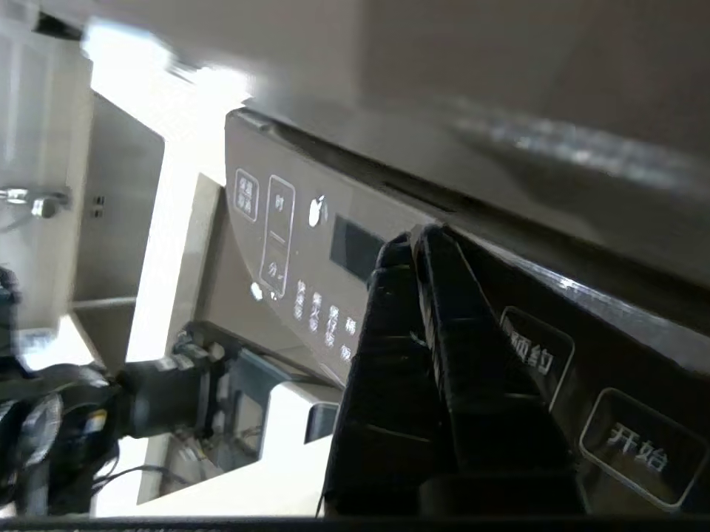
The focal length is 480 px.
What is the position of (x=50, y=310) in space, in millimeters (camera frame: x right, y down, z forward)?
(-695, 103, 1147)

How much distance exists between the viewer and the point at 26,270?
109.9 centimetres

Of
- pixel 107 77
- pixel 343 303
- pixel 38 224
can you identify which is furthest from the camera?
pixel 38 224

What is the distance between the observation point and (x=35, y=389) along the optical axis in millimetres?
413

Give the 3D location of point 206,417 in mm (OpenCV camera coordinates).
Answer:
(-150, 155, 499)

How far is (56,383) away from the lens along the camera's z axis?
42.6 cm

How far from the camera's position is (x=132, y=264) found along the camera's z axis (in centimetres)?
122.5

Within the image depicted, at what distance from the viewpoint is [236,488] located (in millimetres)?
290

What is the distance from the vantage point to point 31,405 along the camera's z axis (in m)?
0.41

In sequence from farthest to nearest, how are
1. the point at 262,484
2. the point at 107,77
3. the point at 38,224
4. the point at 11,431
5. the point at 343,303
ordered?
the point at 38,224
the point at 107,77
the point at 11,431
the point at 262,484
the point at 343,303

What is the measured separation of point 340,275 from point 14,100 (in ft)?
3.66

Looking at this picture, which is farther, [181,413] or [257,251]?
[181,413]

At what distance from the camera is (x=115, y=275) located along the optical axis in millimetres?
1210

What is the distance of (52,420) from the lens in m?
0.41

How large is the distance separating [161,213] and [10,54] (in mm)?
581

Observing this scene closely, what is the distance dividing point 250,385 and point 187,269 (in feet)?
1.05

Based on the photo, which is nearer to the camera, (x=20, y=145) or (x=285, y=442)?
(x=285, y=442)

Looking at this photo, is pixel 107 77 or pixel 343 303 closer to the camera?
pixel 343 303

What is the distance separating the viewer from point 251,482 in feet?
0.97

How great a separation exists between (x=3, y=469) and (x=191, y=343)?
18.7 centimetres

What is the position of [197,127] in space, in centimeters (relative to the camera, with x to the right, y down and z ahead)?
(-18.7, -16.6, 59.1)

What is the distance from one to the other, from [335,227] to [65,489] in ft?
1.30

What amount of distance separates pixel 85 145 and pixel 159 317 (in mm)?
561
